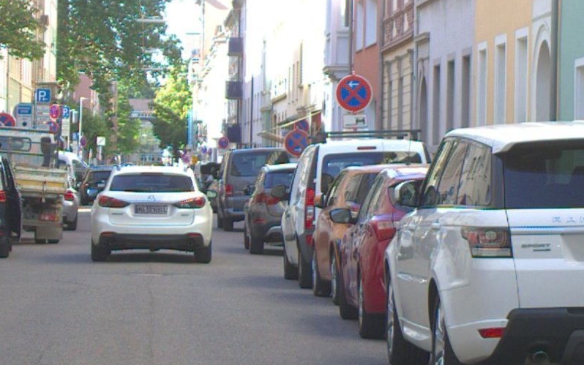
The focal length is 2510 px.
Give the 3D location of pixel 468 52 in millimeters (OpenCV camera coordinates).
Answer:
(3503, -2565, 49931)

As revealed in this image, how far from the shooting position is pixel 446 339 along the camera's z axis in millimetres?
16288

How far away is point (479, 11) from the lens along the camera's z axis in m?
48.1

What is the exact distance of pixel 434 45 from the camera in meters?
55.5

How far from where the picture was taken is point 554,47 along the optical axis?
38837mm

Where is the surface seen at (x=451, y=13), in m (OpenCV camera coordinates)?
(3.34, -3.54, 53.02)

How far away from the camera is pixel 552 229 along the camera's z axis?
14.4 meters

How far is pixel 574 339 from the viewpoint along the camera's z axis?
47.2 ft

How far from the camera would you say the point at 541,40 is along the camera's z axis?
40180 millimetres

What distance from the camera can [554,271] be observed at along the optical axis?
14414mm

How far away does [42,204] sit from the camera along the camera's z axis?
47.0 meters
